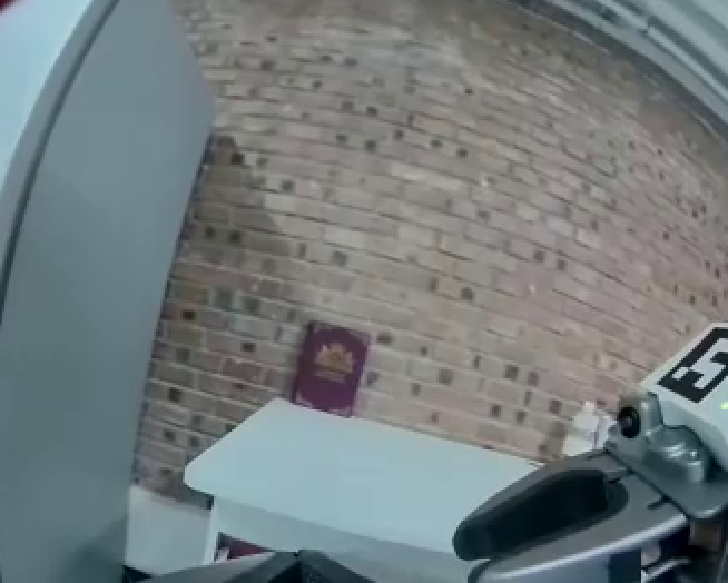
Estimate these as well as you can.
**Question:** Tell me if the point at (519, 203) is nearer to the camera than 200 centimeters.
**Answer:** Yes

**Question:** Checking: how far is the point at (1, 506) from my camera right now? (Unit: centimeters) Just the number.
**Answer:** 25.8

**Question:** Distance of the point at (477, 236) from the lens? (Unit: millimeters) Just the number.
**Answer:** 1003

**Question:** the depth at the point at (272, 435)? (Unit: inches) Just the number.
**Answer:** 20.1

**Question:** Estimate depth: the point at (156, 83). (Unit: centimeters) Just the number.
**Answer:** 58.3

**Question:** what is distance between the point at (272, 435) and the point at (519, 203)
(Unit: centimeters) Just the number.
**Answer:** 96.9

